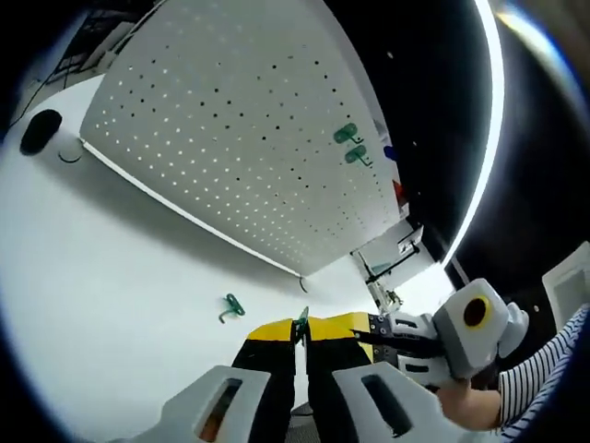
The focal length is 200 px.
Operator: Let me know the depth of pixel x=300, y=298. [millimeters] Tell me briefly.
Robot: Roughly 546 mm from the viewpoint.
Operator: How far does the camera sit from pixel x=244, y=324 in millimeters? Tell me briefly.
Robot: It's roughly 307 mm from the lens.
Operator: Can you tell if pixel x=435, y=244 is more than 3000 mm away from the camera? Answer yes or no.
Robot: Yes
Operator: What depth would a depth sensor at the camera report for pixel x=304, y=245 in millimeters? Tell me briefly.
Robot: It's roughly 504 mm from the lens.
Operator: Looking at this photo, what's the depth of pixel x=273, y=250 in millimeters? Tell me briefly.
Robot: It's roughly 480 mm from the lens.
